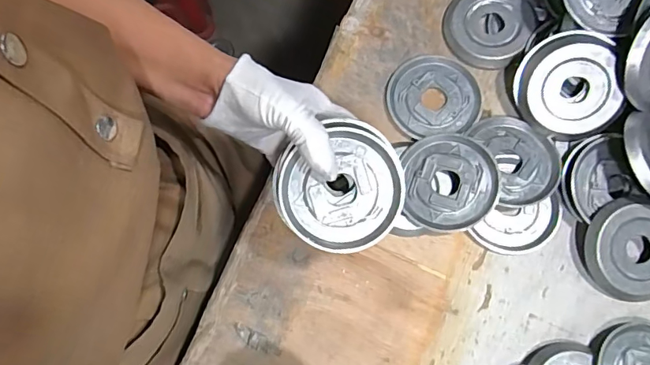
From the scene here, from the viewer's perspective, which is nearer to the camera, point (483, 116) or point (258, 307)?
point (258, 307)

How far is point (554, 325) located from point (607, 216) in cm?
10.1

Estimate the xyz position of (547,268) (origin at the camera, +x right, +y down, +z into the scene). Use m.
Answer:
(0.189, 0.074, 0.415)

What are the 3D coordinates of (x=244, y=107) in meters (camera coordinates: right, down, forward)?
(-0.057, -0.052, 0.327)

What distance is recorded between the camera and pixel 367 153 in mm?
335

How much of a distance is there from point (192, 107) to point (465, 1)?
0.281m

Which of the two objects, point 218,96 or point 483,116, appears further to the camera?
point 483,116

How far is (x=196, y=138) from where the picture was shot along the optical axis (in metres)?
0.505

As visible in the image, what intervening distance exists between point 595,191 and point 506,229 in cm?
7.9

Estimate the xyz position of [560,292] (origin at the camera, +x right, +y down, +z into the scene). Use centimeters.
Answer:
(19.8, 9.4, 41.1)

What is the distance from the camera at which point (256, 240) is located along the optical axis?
41.3cm

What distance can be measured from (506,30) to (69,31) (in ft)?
1.234

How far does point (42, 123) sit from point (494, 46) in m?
0.386

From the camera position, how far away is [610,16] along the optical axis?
41.5 centimetres

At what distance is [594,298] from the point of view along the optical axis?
0.411m

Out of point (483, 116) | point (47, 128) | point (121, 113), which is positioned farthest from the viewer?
point (483, 116)

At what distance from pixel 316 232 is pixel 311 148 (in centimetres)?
5.9

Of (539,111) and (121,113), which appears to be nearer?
(121,113)

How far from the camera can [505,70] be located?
450mm

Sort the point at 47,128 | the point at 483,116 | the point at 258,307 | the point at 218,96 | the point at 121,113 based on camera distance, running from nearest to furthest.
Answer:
1. the point at 47,128
2. the point at 121,113
3. the point at 218,96
4. the point at 258,307
5. the point at 483,116

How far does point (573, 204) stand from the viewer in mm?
417

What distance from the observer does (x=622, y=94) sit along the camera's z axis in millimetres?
411

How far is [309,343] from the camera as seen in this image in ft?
1.291
